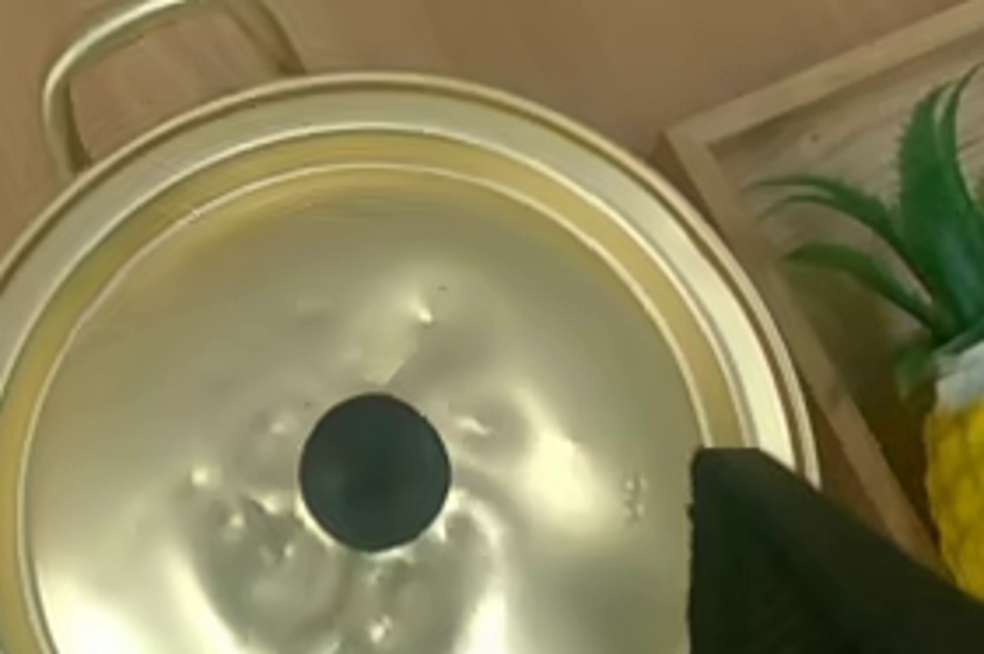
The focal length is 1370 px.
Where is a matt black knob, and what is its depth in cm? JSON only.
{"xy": [379, 470], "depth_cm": 25.1}
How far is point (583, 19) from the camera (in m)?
0.377
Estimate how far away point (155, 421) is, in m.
0.262
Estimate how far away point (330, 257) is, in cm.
27.5
